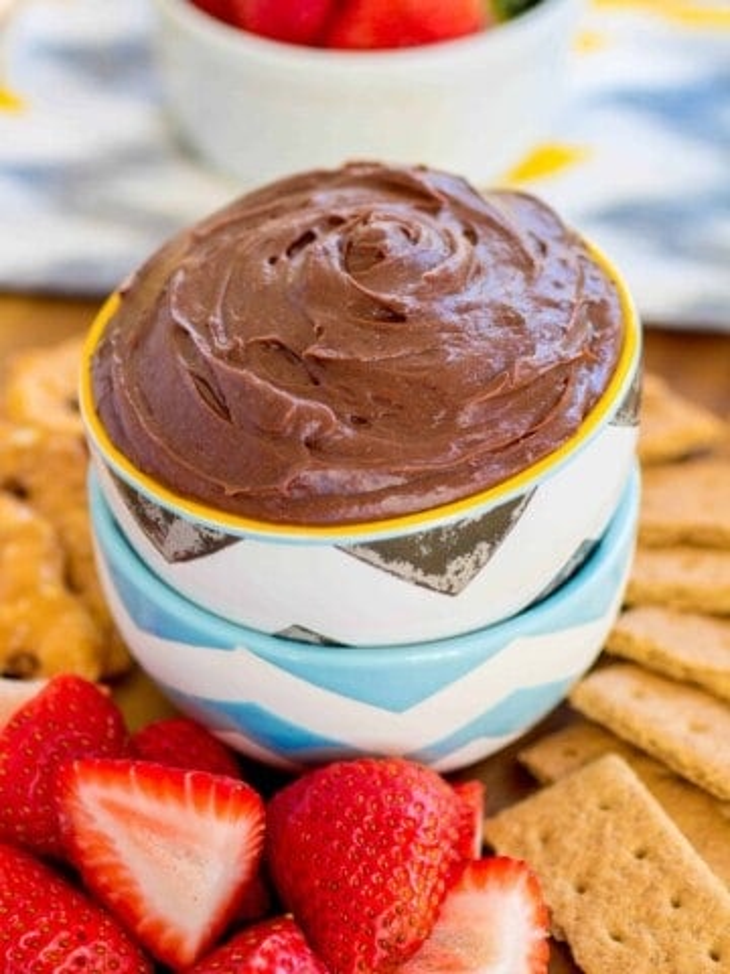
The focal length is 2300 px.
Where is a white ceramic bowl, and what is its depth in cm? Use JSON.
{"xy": [394, 550], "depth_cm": 47.6}
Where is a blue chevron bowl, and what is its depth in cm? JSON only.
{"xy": [366, 682], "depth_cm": 50.1}
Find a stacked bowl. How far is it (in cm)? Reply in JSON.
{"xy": [378, 595], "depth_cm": 48.5}
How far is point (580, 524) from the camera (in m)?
0.499
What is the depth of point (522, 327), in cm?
49.5
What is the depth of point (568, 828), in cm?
52.3
